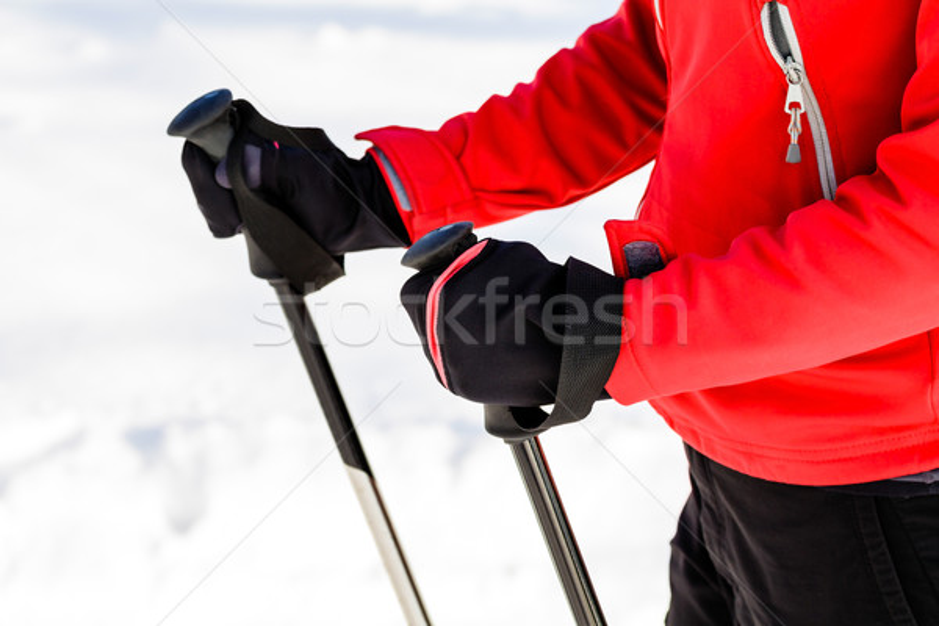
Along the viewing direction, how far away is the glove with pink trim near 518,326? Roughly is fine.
71 cm.

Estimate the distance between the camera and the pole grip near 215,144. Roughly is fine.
91 cm.

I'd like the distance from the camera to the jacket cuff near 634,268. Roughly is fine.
73 cm.

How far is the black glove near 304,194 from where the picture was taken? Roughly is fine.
94 cm.

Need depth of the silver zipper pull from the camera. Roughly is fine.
71 cm.

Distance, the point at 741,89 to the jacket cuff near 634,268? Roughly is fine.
12 cm.

